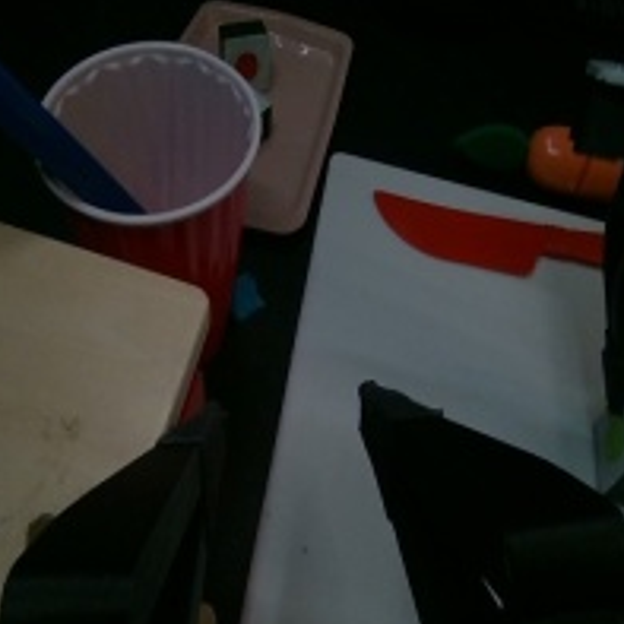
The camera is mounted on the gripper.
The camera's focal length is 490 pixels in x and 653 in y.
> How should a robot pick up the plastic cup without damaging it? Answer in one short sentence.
Grip it gently and keep it upright so that it isn't crushed or tipped over.
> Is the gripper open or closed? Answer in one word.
Open
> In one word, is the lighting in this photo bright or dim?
Dim
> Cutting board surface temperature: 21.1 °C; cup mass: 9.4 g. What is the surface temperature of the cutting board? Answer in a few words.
21.1 °C
> How far off is pixel (x=527, y=128) from whoever took this picture? Tell me briefly.
The picture puts pixel (x=527, y=128) at a depth of 405 mm.
